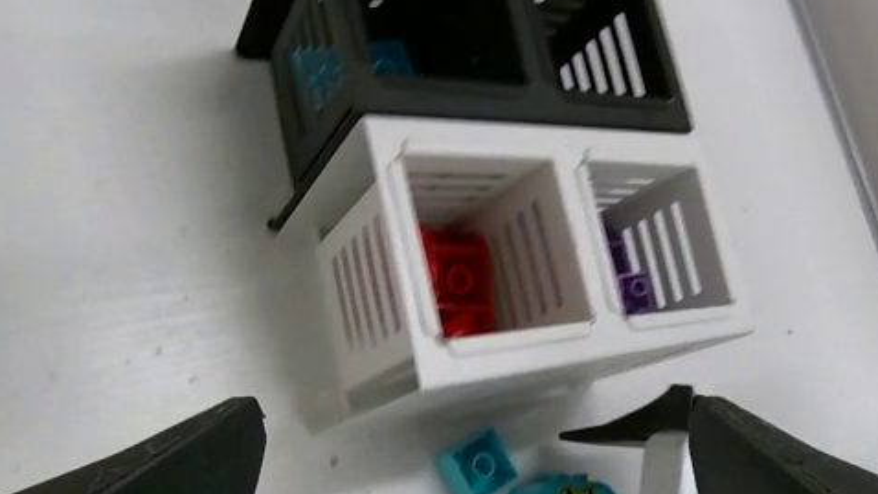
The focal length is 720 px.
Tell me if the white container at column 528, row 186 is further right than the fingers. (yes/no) Yes.
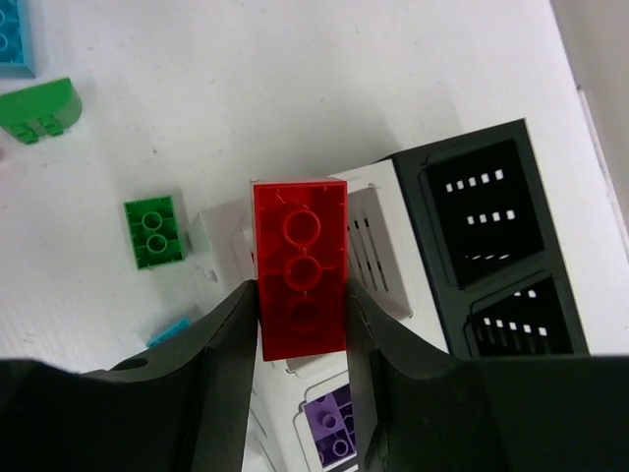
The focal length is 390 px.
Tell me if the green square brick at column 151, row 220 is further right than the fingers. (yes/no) No.
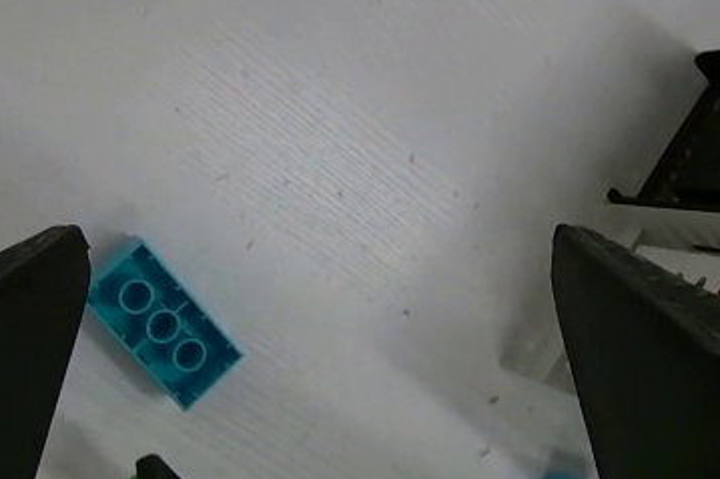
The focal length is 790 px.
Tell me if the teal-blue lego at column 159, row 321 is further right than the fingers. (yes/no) No.
